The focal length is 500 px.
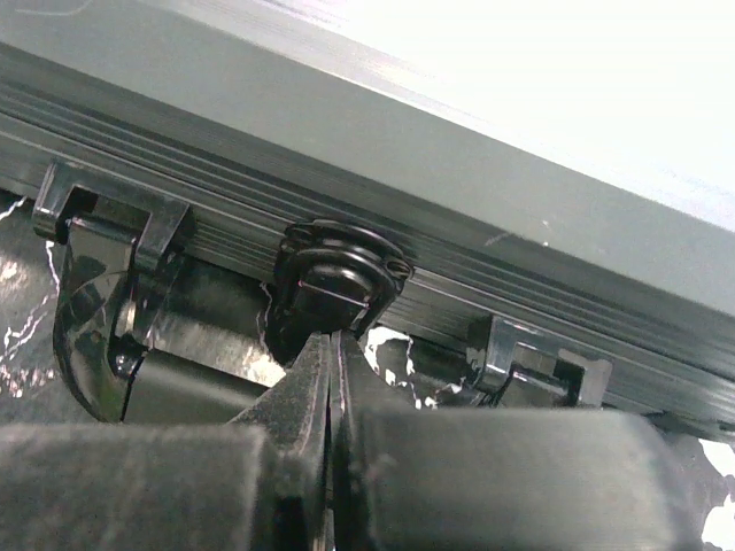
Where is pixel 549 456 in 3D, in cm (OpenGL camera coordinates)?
(1.2, -1.2, -3.3)

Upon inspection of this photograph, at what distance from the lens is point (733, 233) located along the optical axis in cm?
9.8

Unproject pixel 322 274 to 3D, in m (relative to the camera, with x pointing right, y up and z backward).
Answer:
(-0.011, 0.000, -0.117)

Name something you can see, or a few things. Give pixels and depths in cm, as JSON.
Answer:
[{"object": "black carry handle", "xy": [137, 367], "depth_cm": 13.6}]

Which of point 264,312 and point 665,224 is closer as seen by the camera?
point 665,224

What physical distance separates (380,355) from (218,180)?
0.292 feet

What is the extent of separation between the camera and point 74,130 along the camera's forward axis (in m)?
0.110

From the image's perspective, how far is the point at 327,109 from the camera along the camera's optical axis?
9.2 centimetres

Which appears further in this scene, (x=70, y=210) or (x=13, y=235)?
(x=13, y=235)

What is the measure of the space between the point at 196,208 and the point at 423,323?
3.03 inches

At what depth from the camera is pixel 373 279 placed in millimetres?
119

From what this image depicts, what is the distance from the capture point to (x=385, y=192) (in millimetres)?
99

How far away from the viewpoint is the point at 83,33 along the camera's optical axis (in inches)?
3.50

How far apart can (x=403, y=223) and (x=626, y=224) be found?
0.043 meters

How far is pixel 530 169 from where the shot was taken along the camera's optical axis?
0.310ft

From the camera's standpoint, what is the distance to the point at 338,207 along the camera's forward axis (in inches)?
4.30

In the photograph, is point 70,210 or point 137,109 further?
point 70,210

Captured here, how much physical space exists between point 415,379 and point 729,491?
0.418ft
